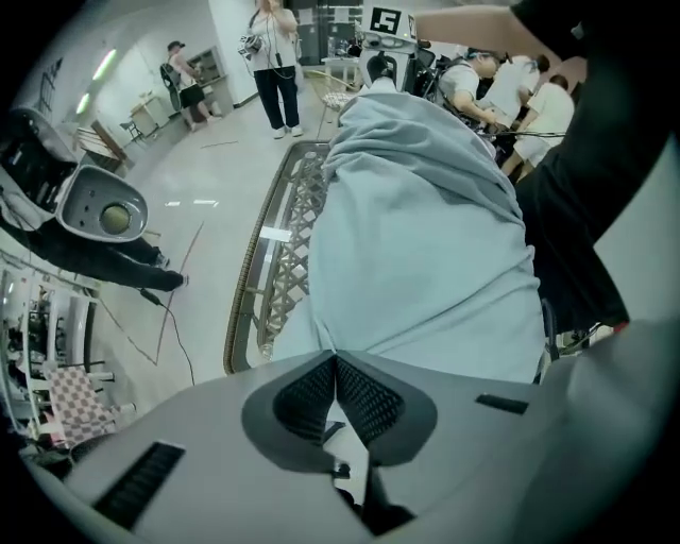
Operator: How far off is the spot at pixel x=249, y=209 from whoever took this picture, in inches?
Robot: 44.7 in
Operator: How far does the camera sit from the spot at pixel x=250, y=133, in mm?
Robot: 1504 mm
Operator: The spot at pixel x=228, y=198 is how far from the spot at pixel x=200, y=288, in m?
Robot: 0.801 m
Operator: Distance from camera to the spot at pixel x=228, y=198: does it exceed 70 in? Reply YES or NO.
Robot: NO
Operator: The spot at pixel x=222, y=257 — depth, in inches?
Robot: 39.8 in
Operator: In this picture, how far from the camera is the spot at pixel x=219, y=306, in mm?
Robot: 908 mm
